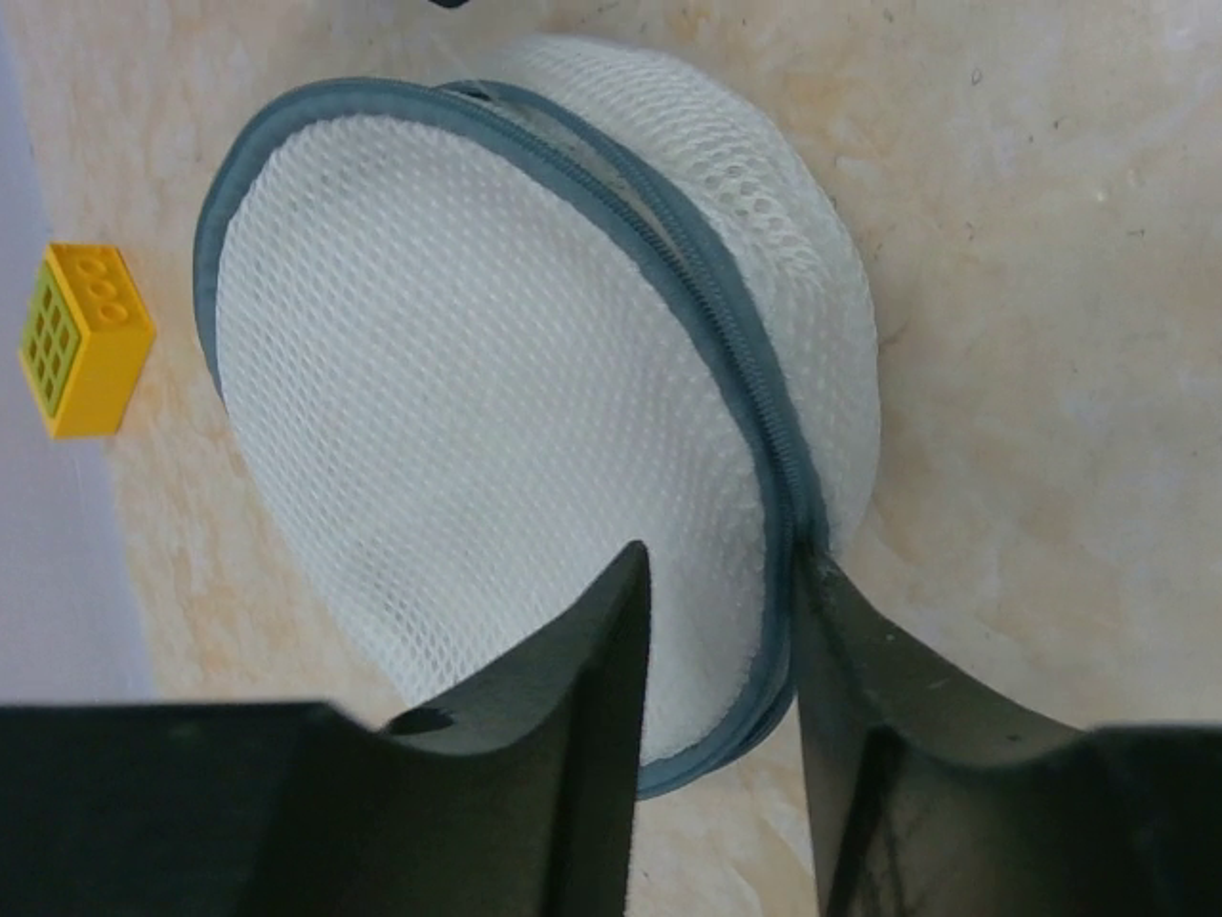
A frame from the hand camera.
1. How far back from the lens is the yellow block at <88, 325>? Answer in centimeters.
Roughly 43.0 cm from the viewpoint.
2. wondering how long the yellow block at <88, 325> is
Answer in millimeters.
It's about 114 mm long.
